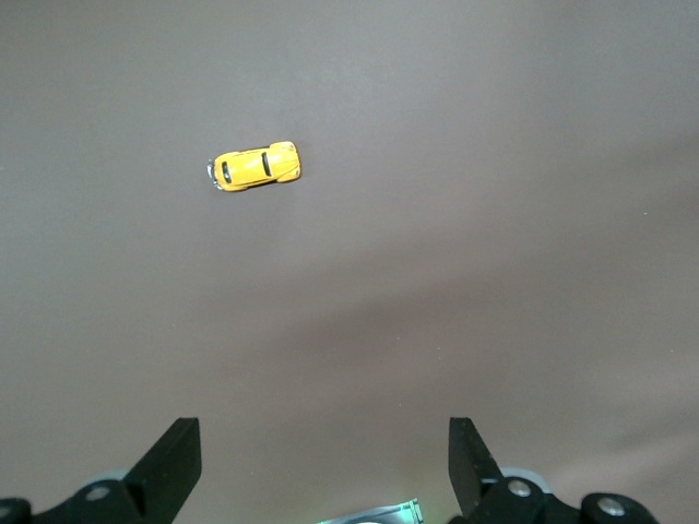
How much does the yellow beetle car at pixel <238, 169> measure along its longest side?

Roughly 11.7 centimeters at its longest.

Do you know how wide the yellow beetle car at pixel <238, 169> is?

Somewhere near 4.2 centimeters.

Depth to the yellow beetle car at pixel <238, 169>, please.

Looks like 51.5 centimeters.

